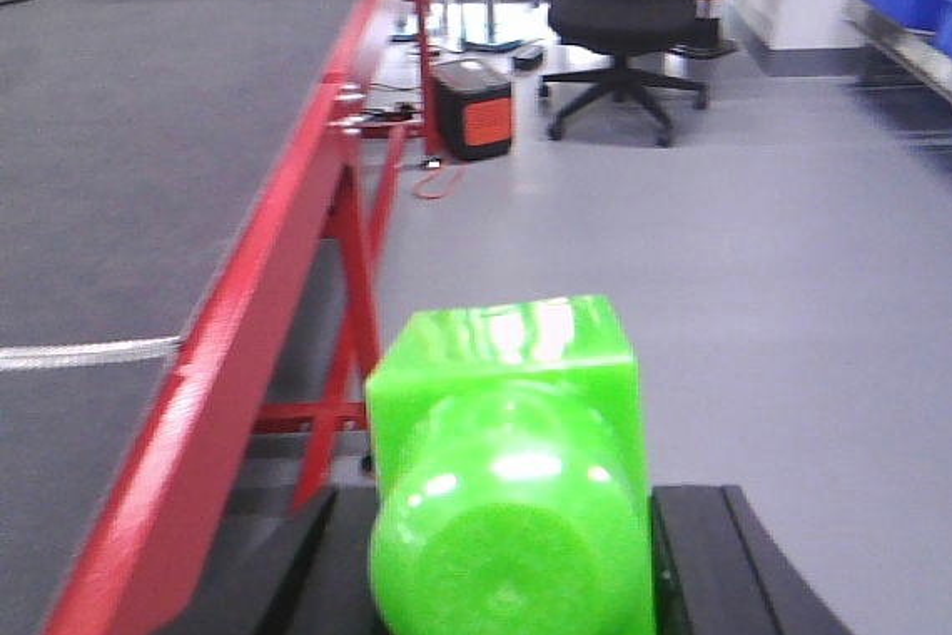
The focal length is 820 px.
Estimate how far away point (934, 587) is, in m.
1.39
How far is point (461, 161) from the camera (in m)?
2.72
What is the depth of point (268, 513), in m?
1.51
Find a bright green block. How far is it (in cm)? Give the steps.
Pixel: (513, 580)
Opposite edges: (374, 529), (647, 516)
Span in pixels = sqrt((647 - 374)**2 + (529 - 516)**2) = 273 px
Actual span ~ 3.1 cm
Depth = focal length * actual span / span in pixels = 820 * 3.1 / 273 = 9.3 cm
